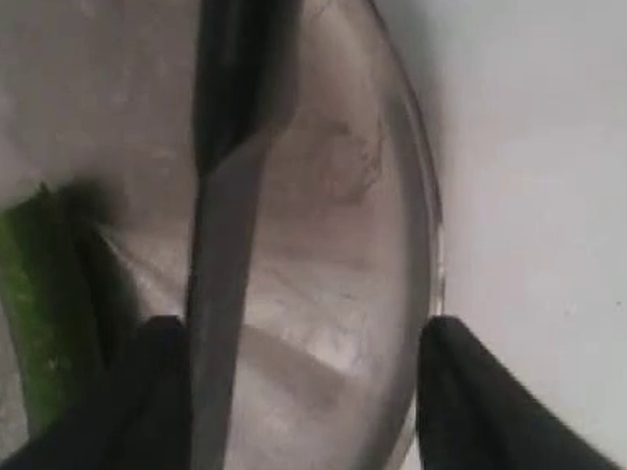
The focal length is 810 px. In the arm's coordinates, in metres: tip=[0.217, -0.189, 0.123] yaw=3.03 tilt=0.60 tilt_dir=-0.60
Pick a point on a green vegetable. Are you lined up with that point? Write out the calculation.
Green vegetable: pixel (25, 238)
Where the gripper would land if it went straight down: (513, 249)
Error right in the image: about -0.150 m
Error up in the image: about -0.007 m
Image right, in the arm's axes = (cos(yaw), sin(yaw)) = (cos(3.03), sin(3.03)) = (-0.994, 0.111)
Image up, in the arm's axes = (-sin(yaw), cos(yaw)) = (-0.111, -0.994)
Move = error right * image right + error up * image up = -0.150 * (-0.994, 0.111) + (-0.007) * (-0.111, -0.994) = (0.150, -0.010) m
Target = tip + move = (0.217, -0.189) + (0.150, -0.010) = (0.367, -0.199) m
Distance to move = sqrt(0.150^2 + (-0.010)^2) = 0.150 m
Lined up (within 0.02 m)? 0.150 >= 0.02, so no
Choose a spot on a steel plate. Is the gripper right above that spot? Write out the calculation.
Steel plate: pixel (18, 30)
Where the gripper would land if it went straight down: (513, 249)
Error right in the image: about -0.179 m
Error up in the image: about 0.062 m
Image right, in the arm's axes = (cos(yaw), sin(yaw)) = (cos(3.03), sin(3.03)) = (-0.994, 0.111)
Image up, in the arm's axes = (-sin(yaw), cos(yaw)) = (-0.111, -0.994)
Move = error right * image right + error up * image up = -0.179 * (-0.994, 0.111) + 0.062 * (-0.111, -0.994) = (0.171, -0.081) m
Target = tip + move = (0.217, -0.189) + (0.171, -0.081) = (0.388, -0.270) m
Distance to move = sqrt(0.171^2 + (-0.081)^2) = 0.189 m
Lined up (within 0.02 m)? 0.189 >= 0.02, so no
